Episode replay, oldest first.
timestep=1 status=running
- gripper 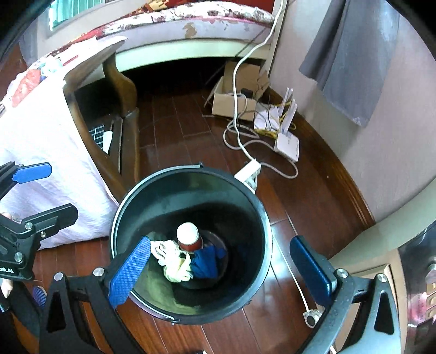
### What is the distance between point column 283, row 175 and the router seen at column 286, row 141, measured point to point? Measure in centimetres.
14.9 centimeters.

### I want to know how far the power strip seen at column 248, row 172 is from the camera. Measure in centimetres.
49.9 centimeters.

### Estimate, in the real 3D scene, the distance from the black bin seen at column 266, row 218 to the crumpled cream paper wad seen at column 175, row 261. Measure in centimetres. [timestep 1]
23.4 centimeters.

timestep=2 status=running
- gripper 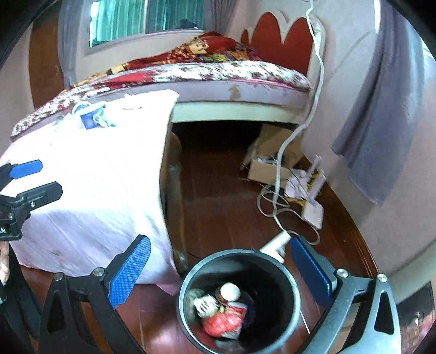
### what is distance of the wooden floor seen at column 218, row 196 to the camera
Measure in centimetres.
76.7 centimeters.

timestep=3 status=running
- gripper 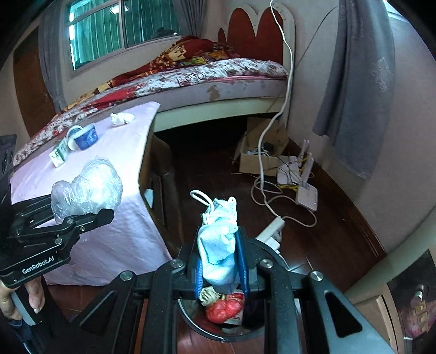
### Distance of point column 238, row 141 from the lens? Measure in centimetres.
109.3 centimeters.

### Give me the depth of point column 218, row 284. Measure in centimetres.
9.0 centimeters.

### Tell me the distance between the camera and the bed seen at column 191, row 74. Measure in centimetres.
63.7 centimeters.

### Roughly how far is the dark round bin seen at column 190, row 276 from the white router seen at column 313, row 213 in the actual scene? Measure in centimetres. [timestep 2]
62.0 centimeters.

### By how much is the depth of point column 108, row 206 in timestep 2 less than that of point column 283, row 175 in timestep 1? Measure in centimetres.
40.9 centimeters.

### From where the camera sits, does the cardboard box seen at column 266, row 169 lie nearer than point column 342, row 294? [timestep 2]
No.

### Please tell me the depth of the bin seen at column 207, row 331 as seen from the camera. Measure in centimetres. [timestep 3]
23.2 centimeters.

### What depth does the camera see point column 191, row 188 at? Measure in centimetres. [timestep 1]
31.1 centimeters.

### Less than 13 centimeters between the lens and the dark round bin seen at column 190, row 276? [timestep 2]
No.

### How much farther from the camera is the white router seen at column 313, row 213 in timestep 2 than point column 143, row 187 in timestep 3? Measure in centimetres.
41.8 centimeters.

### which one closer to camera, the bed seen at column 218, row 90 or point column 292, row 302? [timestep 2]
Point column 292, row 302.

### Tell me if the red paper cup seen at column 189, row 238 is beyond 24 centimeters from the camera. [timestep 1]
Yes.

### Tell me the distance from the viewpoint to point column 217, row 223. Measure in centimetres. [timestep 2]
66.5 centimeters.

